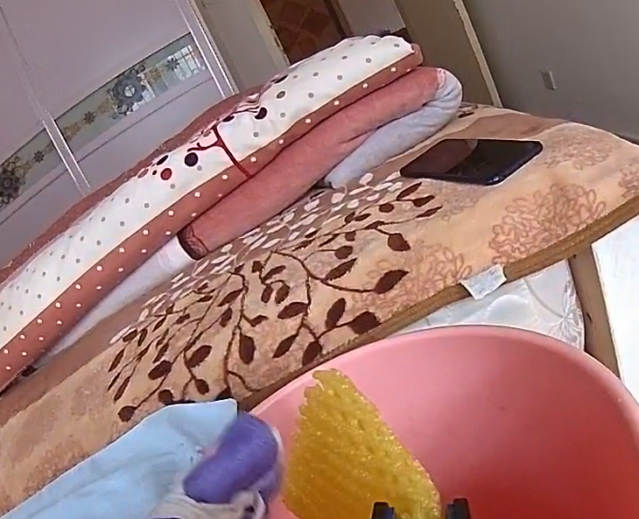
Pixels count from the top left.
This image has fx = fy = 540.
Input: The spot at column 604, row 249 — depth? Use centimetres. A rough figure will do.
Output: 40 centimetres.
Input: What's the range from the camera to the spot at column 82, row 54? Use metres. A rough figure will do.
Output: 2.39 metres.
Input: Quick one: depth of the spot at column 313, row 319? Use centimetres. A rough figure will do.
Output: 43 centimetres.
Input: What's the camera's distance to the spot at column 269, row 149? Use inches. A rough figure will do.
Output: 24 inches.
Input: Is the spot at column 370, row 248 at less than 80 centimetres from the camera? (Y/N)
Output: Y.
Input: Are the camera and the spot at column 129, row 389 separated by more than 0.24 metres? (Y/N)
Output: Y.
